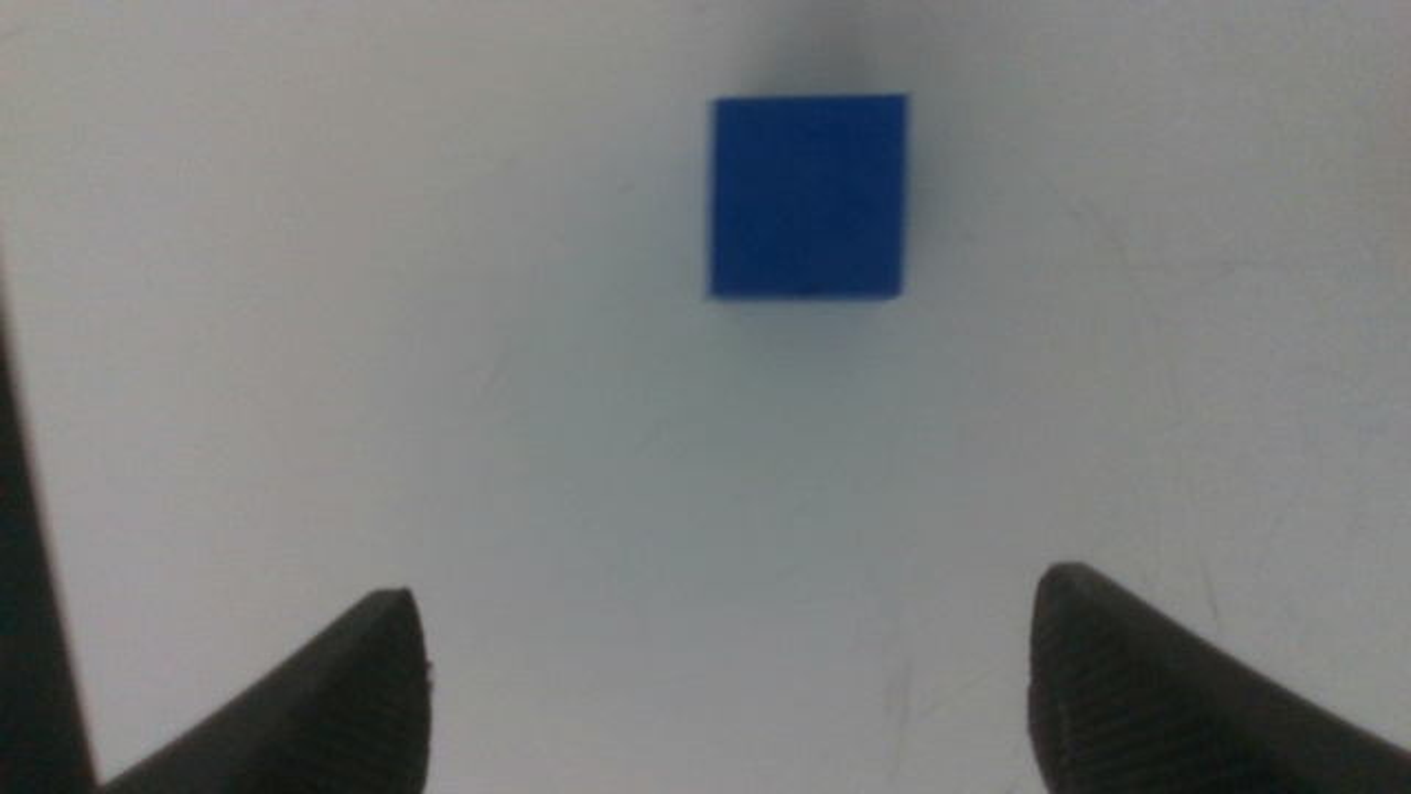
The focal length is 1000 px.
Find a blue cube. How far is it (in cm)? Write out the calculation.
Position in the image: (810, 151)
Edges: (808, 98), (808, 298)
Size in the image = 298 - 98 = 200 px
Physical size ≈ 5.0 cm
Distance from the camera = focal length × physical size / size in the image = 1000 × 5.0 / 200 = 25.0 cm
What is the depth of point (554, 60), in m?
0.305
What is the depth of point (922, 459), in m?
0.302
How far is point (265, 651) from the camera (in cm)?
32.5
